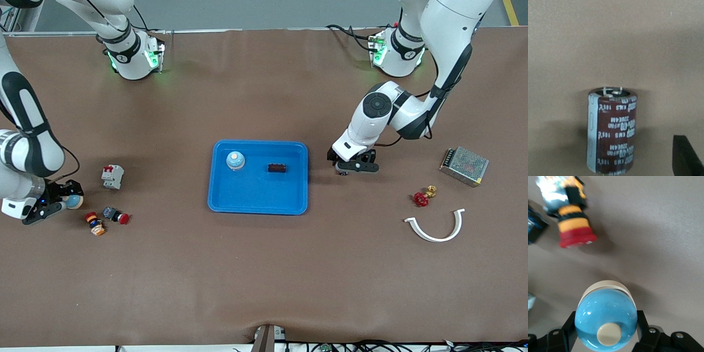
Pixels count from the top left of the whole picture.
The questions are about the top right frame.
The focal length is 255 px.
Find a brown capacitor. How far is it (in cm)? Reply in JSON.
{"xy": [612, 130], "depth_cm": 14.2}
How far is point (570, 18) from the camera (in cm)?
16.5
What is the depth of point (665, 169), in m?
0.174
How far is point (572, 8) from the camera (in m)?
0.164
